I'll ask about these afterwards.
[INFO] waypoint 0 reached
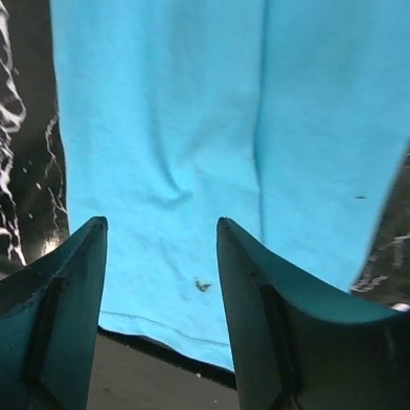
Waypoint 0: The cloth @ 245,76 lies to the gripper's right.
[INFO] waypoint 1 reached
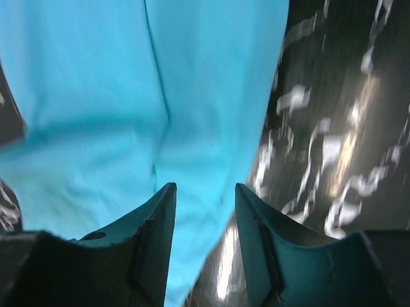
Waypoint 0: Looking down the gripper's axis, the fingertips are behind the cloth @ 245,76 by 96 millimeters.
